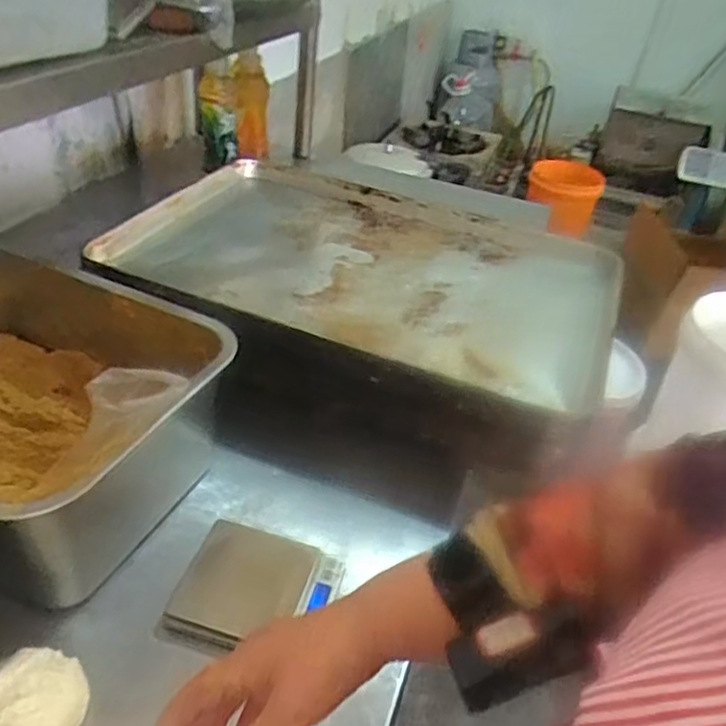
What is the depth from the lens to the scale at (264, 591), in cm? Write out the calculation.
Opposite edges: (194, 555), (331, 601)
Physical size parallel to the image plane: about 12.1 cm
Apparent size = sqrt((331 - 194)^2 + (601 - 555)^2) = 145 px
Focal length: about 650 px
Distance from the camera = focal length * physical size / apparent size = 650 * 12.1 / 145 = 54.2 cm
